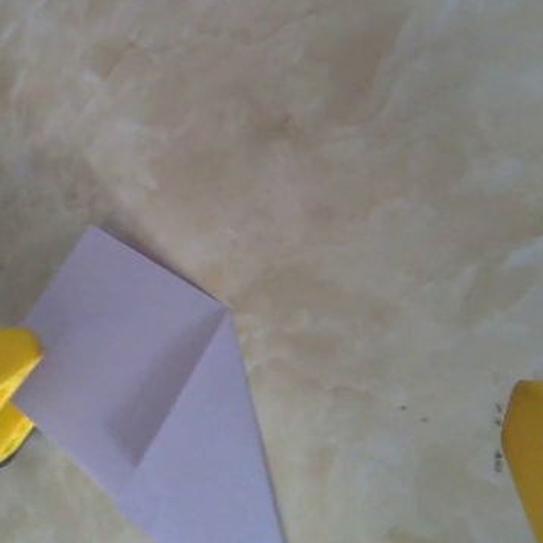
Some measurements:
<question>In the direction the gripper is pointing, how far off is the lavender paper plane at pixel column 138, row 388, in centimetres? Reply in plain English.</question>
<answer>For the fingertips to be even with the lavender paper plane at pixel column 138, row 388, the arm must advance 14.0 centimetres.</answer>
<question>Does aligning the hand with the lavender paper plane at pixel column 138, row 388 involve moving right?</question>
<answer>no</answer>
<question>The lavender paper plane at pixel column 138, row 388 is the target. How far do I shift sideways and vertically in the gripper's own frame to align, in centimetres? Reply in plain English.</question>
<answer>In the gripper frame, pointing the fingers straight at the lavender paper plane at pixel column 138, row 388 calls for a shift of 3.1 centimetres left and 13.3 centimetres down.</answer>
